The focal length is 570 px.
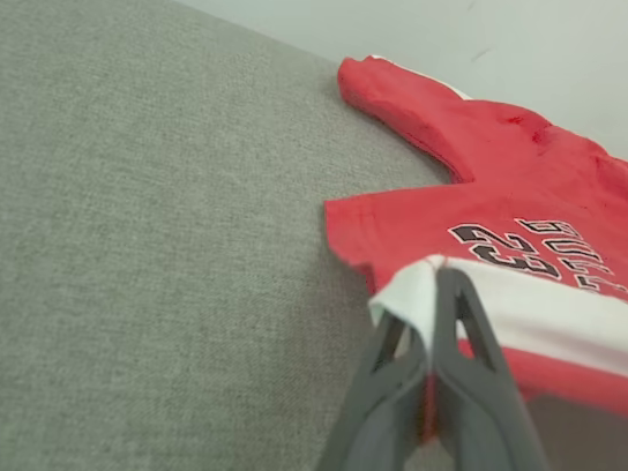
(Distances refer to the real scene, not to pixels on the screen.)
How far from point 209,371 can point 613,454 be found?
0.14 metres

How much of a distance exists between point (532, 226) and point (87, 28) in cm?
21.1

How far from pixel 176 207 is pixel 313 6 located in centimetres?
37.8

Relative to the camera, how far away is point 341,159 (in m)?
0.26

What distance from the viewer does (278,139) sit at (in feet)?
0.82

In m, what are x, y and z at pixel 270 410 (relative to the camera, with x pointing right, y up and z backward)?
(-0.011, -0.047, -0.152)

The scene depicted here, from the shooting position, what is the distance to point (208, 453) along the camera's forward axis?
0.14 m

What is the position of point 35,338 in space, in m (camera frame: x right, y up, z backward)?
(-0.067, -0.025, -0.147)

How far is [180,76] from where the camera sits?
0.862 ft

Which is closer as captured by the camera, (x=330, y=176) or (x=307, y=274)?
(x=307, y=274)

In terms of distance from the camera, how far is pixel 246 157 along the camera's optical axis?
23.1cm

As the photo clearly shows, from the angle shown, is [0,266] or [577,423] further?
[577,423]

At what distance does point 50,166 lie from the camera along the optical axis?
0.625 feet

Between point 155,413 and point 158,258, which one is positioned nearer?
point 155,413

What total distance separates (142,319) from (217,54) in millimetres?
176

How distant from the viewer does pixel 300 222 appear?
0.696ft

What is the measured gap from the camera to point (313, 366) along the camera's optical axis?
0.17 meters

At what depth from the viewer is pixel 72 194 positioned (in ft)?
0.61

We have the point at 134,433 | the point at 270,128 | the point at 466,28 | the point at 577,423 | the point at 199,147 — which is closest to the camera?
the point at 134,433

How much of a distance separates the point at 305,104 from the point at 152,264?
0.14 metres

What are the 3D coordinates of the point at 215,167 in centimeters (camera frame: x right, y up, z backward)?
(-3.5, 2.5, -21.8)

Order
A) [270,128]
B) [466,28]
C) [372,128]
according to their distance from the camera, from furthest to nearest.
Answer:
[466,28]
[372,128]
[270,128]

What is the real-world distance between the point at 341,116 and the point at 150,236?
14.1cm
